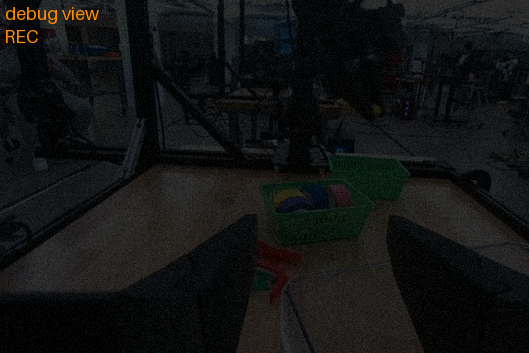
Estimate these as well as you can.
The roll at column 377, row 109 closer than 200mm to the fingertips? No.
